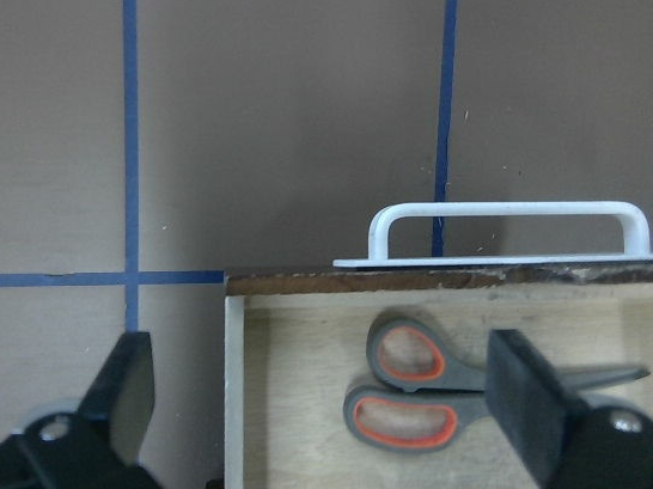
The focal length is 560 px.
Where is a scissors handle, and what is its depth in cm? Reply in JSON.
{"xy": [402, 422], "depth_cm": 34.0}
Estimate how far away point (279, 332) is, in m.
0.335
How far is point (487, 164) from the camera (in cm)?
44.9
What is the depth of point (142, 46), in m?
0.411
